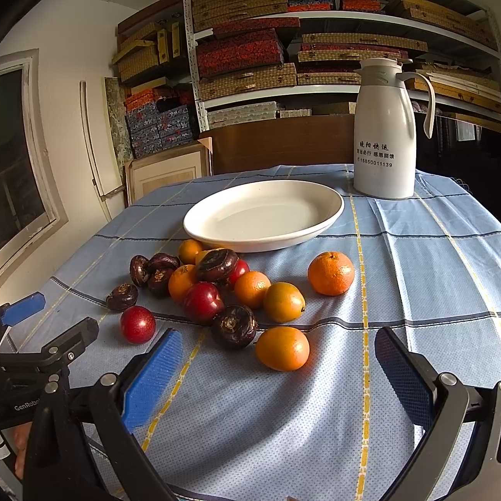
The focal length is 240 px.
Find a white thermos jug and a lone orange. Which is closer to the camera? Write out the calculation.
White thermos jug: pixel (386, 131), depth ~ 36.6 cm
Lone orange: pixel (331, 273), depth ~ 22.2 cm
Depths: 22.2 < 36.6
Answer: lone orange
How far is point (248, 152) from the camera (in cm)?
118.5
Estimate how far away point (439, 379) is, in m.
0.062
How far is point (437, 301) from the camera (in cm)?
20.9
